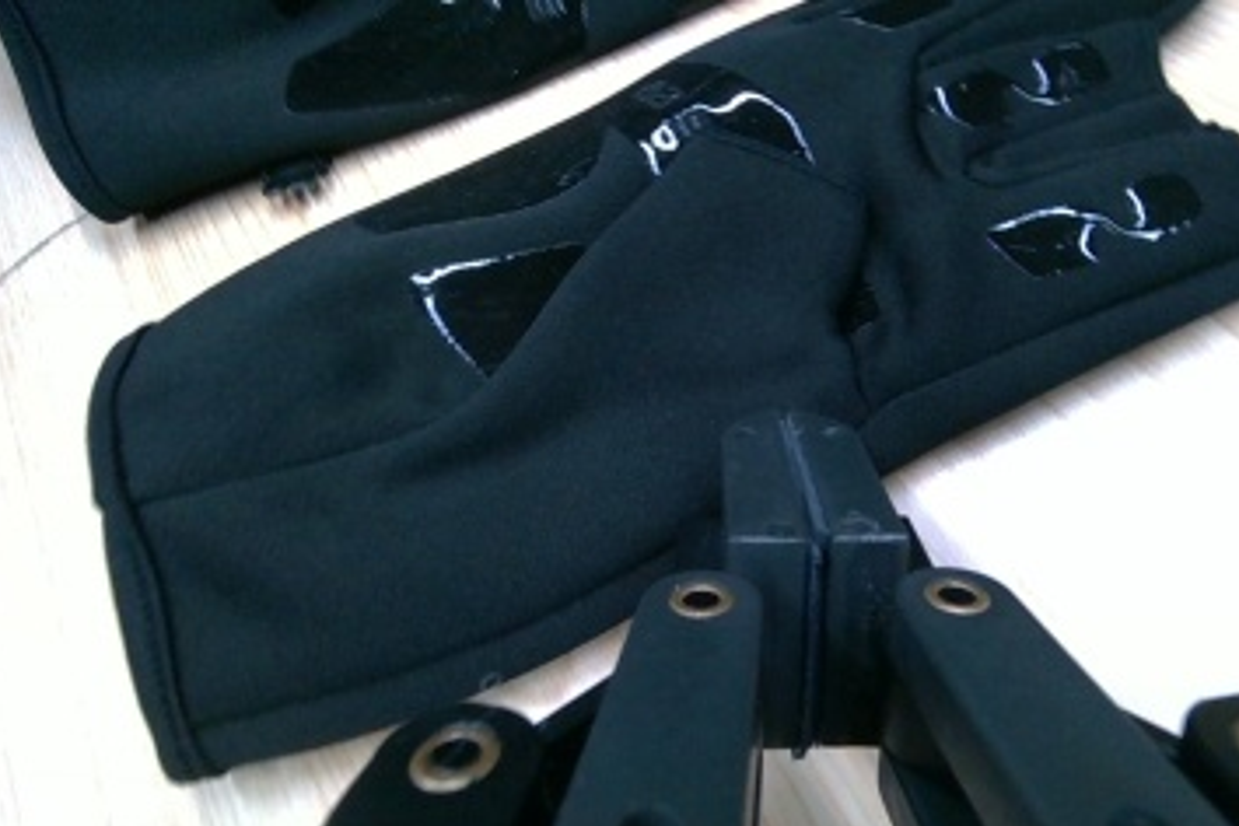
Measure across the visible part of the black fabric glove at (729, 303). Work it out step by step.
Actual size ~ 19.0 cm
Edges: (119, 597), (1166, 94)
Size in the image = sqrt((1166 - 119)**2 + (597 - 94)**2) = 1162 px
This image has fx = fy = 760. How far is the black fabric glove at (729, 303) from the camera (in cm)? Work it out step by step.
Distance = focal length * actual size / size in the image = 760 * 19.0 / 1162 = 12.4 cm
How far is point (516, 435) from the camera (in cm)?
11.5
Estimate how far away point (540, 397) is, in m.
0.12
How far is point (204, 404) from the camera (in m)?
0.12
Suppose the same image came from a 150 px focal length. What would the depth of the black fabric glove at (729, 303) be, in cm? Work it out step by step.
Distance = focal length * actual size / size in the image = 150 * 19.0 / 1162 = 2.5 cm
